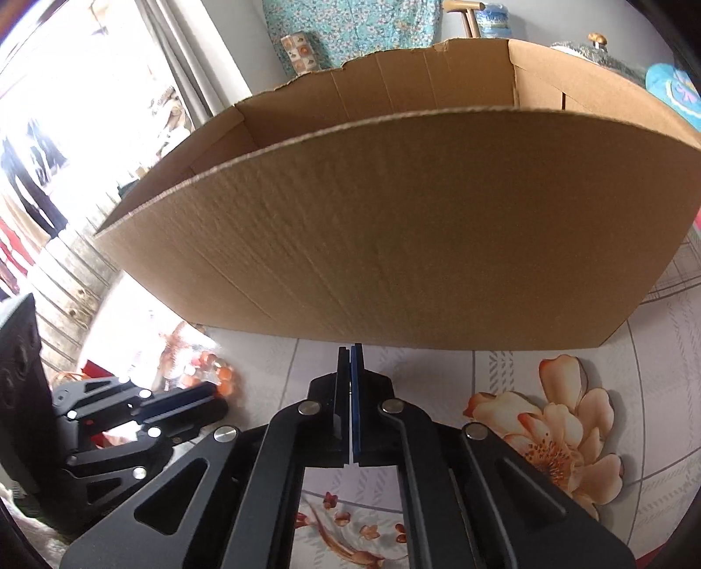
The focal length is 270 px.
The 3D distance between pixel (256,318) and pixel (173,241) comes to 6.7 centimetres.
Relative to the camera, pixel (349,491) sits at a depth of 9.9 centimetres.
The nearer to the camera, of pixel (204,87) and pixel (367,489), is pixel (367,489).
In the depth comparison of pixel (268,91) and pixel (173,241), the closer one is pixel (173,241).
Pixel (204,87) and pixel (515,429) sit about 199.5 centimetres from each other.
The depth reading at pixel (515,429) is 9.0 centimetres.
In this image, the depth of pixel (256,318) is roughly 14.4 centimetres.
